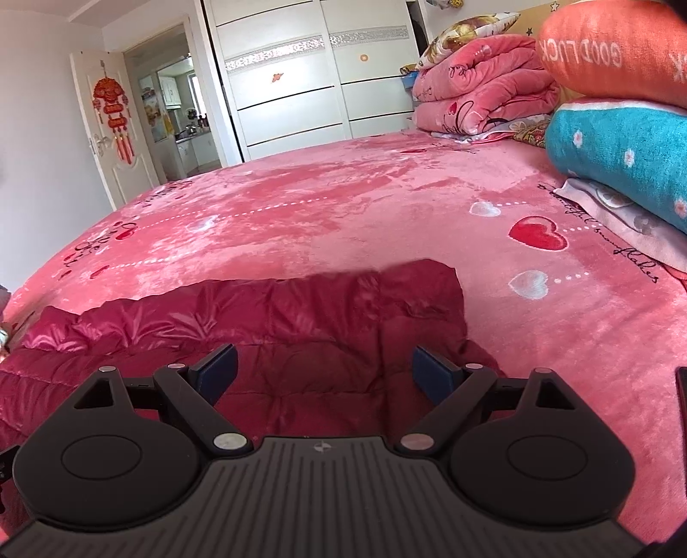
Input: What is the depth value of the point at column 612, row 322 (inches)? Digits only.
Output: 6.5
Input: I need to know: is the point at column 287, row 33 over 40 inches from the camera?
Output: Yes
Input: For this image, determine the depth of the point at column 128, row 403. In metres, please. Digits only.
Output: 0.064
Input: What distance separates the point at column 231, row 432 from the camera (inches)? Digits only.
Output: 2.4
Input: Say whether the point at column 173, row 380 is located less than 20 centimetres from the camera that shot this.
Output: Yes
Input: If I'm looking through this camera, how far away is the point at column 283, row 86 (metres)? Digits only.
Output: 1.741
